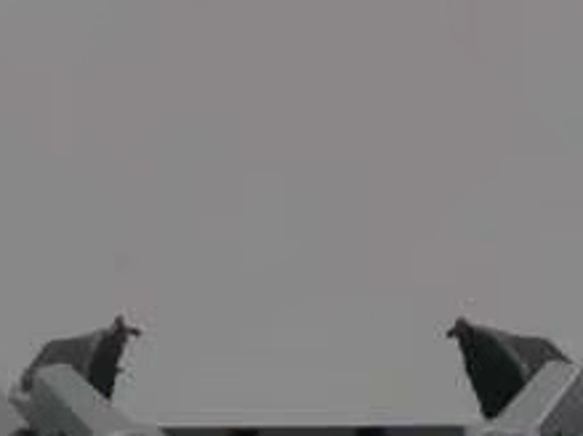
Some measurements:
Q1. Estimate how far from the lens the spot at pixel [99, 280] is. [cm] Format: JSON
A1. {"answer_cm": 51.8}

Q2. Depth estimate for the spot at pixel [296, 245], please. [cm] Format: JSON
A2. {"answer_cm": 53.2}

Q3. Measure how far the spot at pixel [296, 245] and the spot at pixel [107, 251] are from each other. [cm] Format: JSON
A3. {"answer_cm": 11.3}

